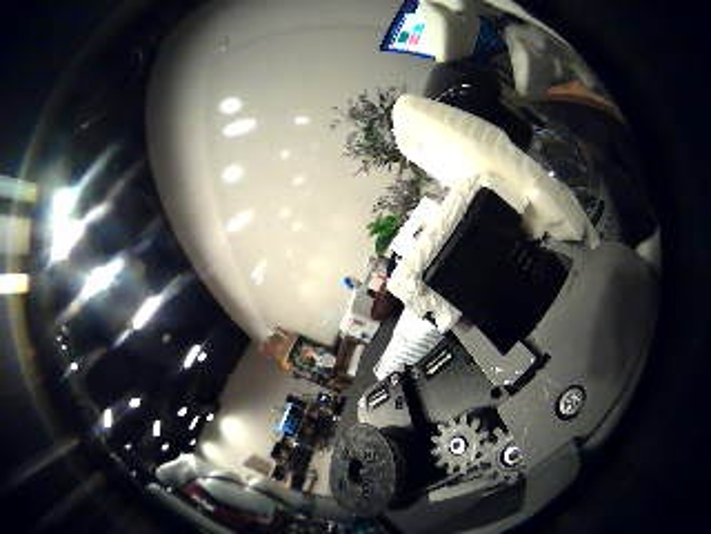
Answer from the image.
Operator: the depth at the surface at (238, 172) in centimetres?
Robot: around 87 centimetres
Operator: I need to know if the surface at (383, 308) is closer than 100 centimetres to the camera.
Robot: yes
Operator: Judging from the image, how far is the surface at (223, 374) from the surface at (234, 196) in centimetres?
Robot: around 625 centimetres
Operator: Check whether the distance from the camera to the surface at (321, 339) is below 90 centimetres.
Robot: no
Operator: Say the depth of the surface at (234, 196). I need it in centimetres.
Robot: around 102 centimetres
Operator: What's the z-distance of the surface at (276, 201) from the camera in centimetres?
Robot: around 95 centimetres
